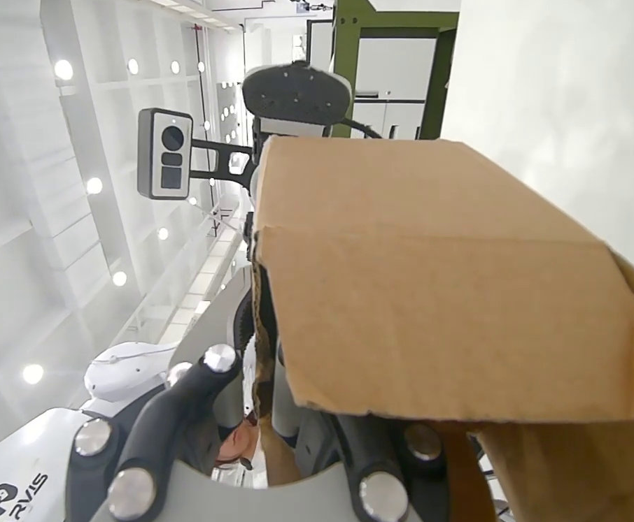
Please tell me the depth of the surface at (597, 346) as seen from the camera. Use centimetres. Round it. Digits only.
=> 7
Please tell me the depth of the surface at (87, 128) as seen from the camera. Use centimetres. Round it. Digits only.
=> 386
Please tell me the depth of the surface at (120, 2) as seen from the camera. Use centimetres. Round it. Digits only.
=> 398
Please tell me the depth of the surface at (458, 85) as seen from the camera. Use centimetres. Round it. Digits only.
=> 49
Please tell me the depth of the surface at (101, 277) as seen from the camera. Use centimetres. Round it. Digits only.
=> 418
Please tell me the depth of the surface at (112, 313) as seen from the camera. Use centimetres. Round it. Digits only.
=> 437
